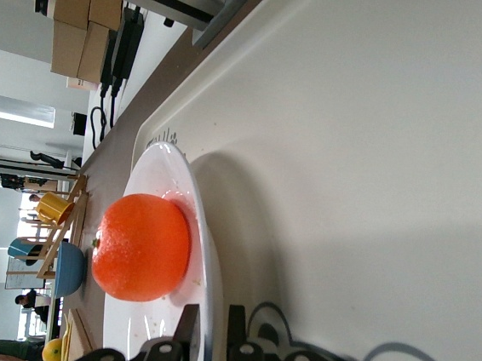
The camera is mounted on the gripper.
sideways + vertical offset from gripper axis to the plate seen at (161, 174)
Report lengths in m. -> 0.042 meters to the left, 0.073 meters up.
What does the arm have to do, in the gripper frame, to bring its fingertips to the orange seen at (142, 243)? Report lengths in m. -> 0.045 meters to the left, 0.033 meters up, 0.039 meters forward.
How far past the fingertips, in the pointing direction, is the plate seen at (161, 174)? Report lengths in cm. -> 8.1 centimeters.
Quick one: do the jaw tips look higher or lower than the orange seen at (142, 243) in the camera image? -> Lower.
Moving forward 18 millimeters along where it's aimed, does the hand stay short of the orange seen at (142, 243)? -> Yep.
